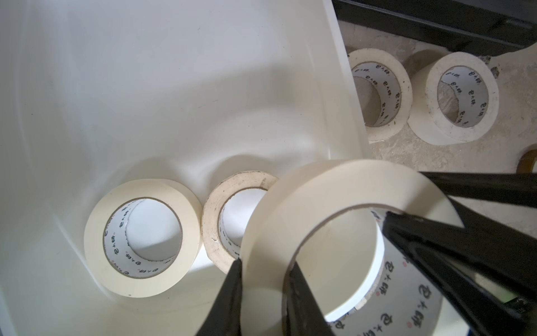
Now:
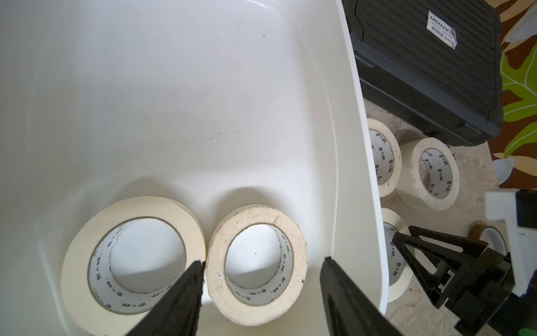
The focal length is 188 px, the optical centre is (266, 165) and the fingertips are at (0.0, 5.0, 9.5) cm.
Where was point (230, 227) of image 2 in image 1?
[217, 196]
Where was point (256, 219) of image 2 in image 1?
[242, 185]
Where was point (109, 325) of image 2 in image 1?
[131, 288]
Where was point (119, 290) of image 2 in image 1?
[138, 260]
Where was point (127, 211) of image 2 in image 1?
[124, 195]
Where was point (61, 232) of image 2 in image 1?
[79, 220]
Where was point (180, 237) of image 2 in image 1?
[173, 212]
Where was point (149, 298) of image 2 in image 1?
[162, 264]
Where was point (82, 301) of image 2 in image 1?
[106, 271]
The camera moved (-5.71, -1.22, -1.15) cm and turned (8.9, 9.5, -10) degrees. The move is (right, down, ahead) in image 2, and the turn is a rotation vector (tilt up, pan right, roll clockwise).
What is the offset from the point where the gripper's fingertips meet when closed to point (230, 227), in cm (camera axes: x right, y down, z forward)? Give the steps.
In image 1: (217, 196)
Lens distortion: small
Corrected for the turn = (217, 196) rotated by (-8.9, -9.5, 10) degrees = (171, 217)
Parallax in x = 171 - 230 = -59 px
Pixels from centre = 171 - 266 = -95 px
Depth = (focal length * move right - pixels from centre * move ahead) / parallax = (188 * (-5.71) - (-95) * (-1.15)) / (-59) = (-1073.48 - 109.25) / (-59) = -1182.73 / (-59) = 20.0 cm
Right of the camera ~ -3.8 cm
Down from the camera ~ 6.2 cm
Offset = (right, down, depth) - fingertips = (-3.8, 6.2, 20.0) - (0.0, 5.0, 9.5) = (-3.8, 1.2, 10.5) cm
Between the fingers? no
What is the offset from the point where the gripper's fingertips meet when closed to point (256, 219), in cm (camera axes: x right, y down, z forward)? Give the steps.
In image 1: (242, 185)
Lens distortion: small
Corrected for the turn = (242, 185) rotated by (-8.9, -9.5, 10) degrees = (202, 209)
Parallax in x = 202 - 256 = -54 px
Pixels from centre = 202 - 266 = -64 px
Depth = (focal length * move right - pixels from centre * move ahead) / parallax = (188 * (-5.71) - (-64) * (-1.15)) / (-54) = (-1073.48 - 73.6) / (-54) = -1147.08 / (-54) = 21.2 cm
Right of the camera ~ -1.1 cm
Down from the camera ~ 5.7 cm
Offset = (right, down, depth) - fingertips = (-1.1, 5.7, 21.2) - (0.0, 5.0, 9.5) = (-1.1, 0.7, 11.7) cm
Between the fingers? no
